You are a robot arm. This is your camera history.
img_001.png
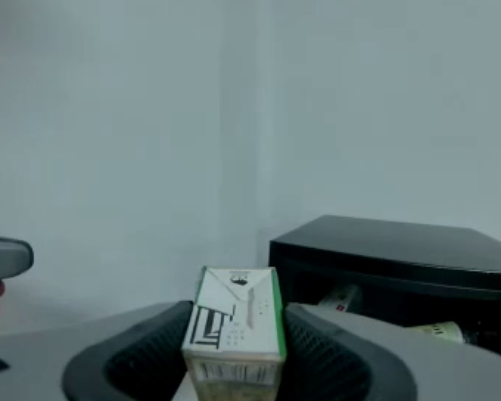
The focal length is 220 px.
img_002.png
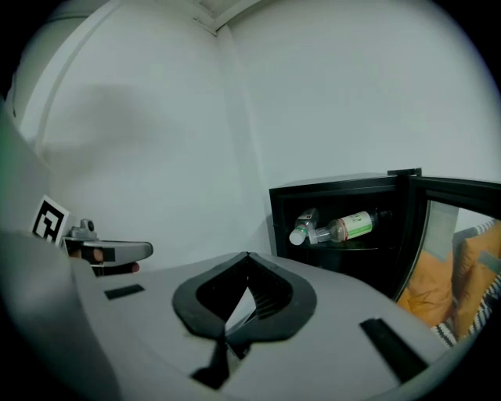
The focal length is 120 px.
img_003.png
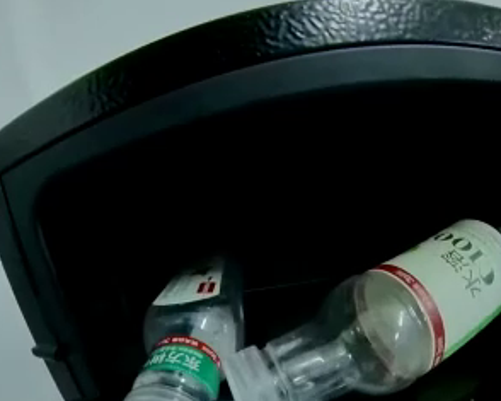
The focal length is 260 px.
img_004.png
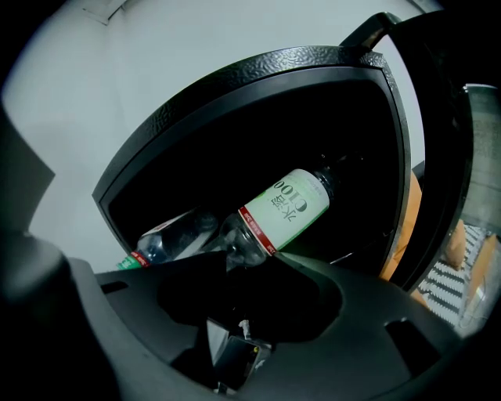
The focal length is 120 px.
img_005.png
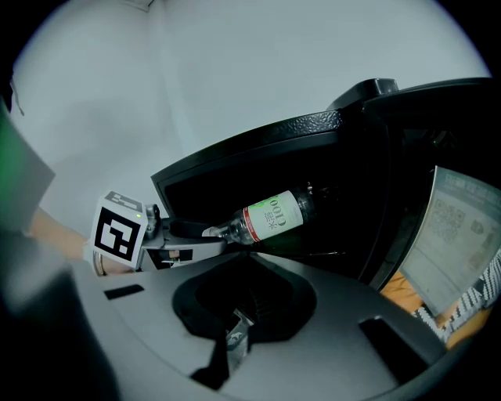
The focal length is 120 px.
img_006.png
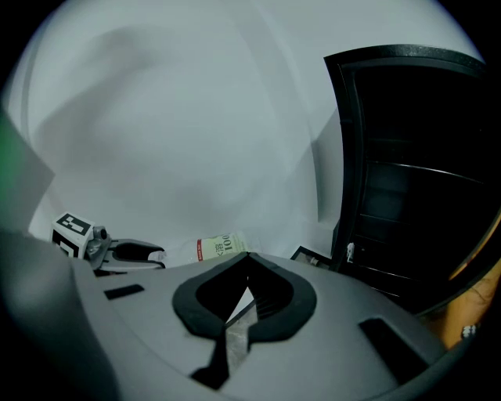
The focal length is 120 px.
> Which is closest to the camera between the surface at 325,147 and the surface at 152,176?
The surface at 152,176
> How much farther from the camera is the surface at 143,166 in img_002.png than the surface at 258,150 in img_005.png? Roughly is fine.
0.20 metres
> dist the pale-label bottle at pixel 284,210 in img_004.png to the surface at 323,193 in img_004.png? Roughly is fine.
Approx. 0.04 metres
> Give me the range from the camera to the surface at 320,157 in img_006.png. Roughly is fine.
Approx. 0.51 metres
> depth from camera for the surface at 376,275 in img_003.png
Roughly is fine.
Approx. 0.13 metres
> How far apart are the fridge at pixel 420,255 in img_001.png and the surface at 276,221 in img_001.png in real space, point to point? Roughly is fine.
Approx. 0.46 metres
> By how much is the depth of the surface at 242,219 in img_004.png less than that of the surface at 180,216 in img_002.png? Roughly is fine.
0.33 metres
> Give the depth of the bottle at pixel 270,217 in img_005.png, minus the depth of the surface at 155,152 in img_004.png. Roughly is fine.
0.11 metres
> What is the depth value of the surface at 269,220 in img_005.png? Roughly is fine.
Approx. 0.18 metres
